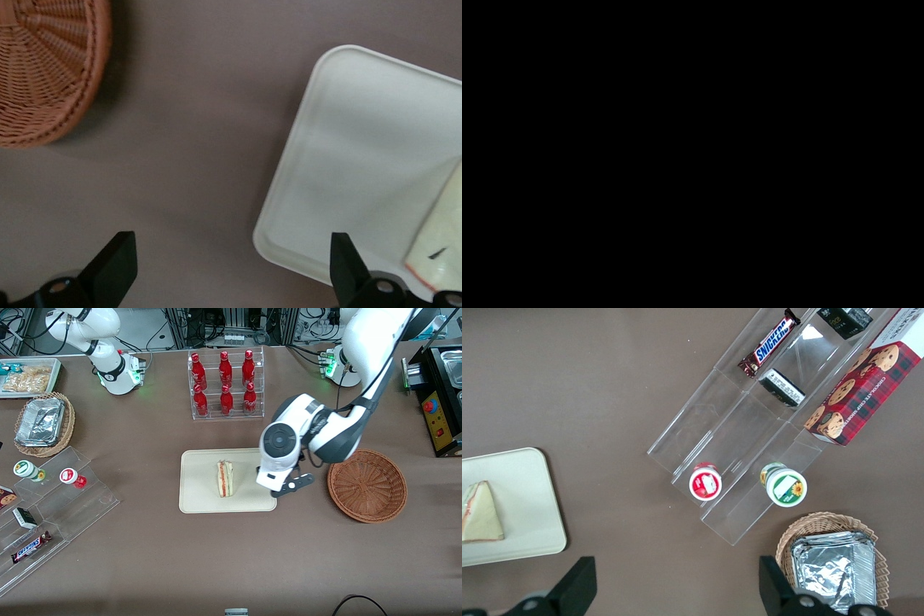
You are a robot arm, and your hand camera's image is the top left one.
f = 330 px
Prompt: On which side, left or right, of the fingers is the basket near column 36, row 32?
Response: From what I can see, left.

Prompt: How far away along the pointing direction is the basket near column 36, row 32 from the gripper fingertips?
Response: 0.228 m or so.

